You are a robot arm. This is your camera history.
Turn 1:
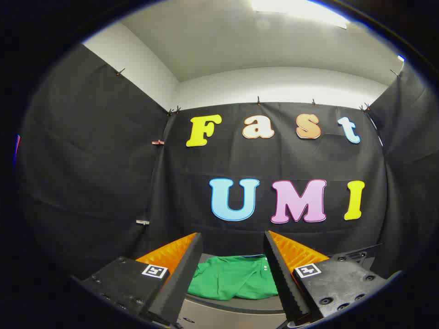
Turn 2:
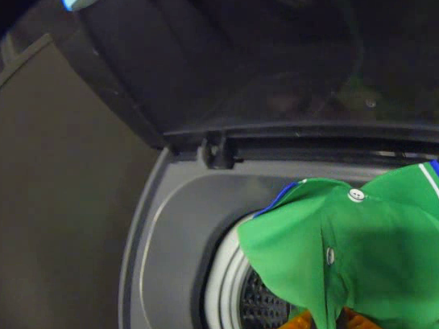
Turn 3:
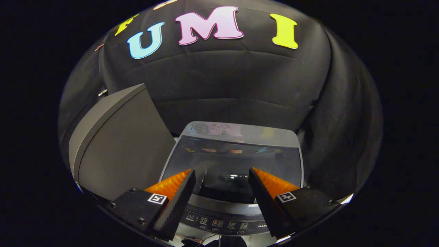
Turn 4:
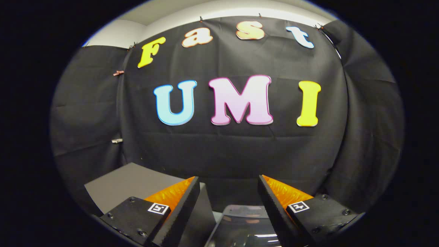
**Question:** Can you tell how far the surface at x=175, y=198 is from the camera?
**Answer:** Around 8.5 cm.

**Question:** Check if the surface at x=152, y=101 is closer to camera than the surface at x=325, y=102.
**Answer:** Nope.

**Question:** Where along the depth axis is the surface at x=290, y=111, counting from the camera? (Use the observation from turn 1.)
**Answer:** Around 101.2 cm.

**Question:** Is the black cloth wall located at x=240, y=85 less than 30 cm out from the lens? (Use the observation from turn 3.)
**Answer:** Nope.

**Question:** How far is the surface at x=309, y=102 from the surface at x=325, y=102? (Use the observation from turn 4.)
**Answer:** Around 14.1 cm.

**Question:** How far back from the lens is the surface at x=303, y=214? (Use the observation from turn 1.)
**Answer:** Around 75.0 cm.

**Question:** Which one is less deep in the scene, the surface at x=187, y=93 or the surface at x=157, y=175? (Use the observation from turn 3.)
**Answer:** The surface at x=157, y=175.

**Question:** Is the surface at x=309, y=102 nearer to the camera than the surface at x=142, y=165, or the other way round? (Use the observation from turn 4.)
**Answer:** The surface at x=309, y=102.

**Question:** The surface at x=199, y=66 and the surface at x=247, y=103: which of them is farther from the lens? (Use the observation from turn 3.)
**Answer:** The surface at x=247, y=103.

